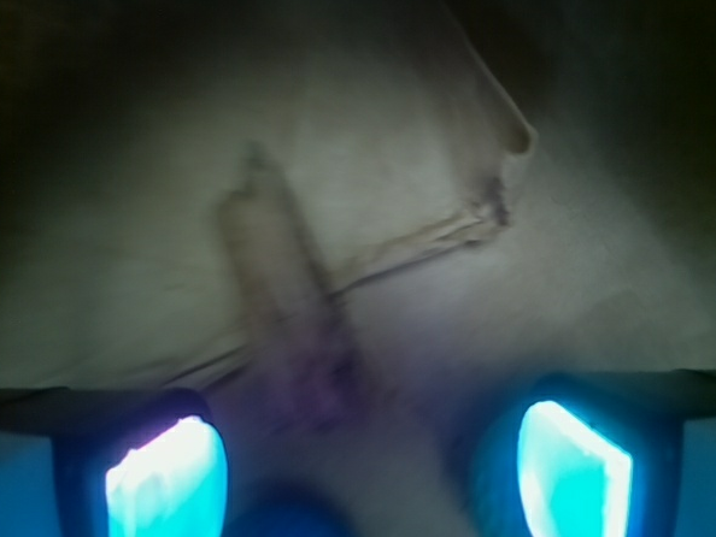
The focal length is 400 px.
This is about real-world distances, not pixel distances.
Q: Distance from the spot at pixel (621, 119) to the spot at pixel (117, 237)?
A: I'd say 12.8 centimeters.
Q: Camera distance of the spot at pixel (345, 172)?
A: Maybe 9.7 centimeters.
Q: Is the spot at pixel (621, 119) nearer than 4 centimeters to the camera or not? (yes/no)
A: No
